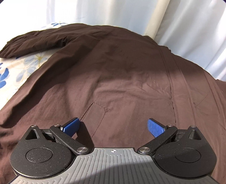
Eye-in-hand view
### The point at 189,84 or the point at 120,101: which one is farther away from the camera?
point at 189,84

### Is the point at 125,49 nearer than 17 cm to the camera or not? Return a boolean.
False

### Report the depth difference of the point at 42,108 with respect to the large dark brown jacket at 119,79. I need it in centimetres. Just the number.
-7

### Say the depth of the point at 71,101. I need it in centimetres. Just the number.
15

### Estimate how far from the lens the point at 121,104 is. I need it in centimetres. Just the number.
16

